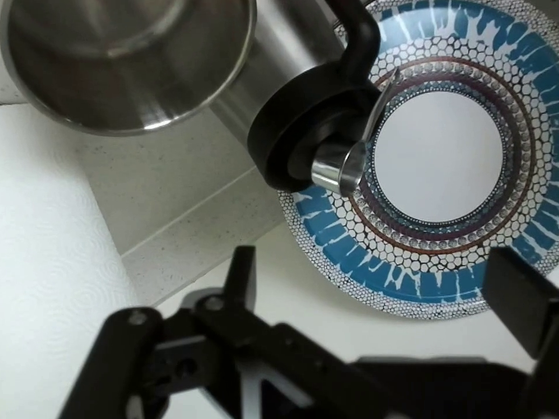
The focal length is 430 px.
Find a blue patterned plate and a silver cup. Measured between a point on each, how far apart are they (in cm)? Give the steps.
Blue patterned plate: pixel (480, 182), depth ~ 55.8 cm
Silver cup: pixel (120, 64), depth ~ 38.7 cm
Offset in the image plane ~ 41.4 cm
Depth offset = 55.8 - 38.7 = 17.1 cm
Distance = sqrt(offset in the image plane**2 + depth offset**2) = sqrt(41.4**2 + 17.1**2) = 44.8 cm
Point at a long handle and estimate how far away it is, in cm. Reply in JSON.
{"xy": [364, 35], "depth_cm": 32.8}
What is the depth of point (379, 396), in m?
0.073
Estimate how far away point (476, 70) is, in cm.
54.5
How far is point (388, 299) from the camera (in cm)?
56.6
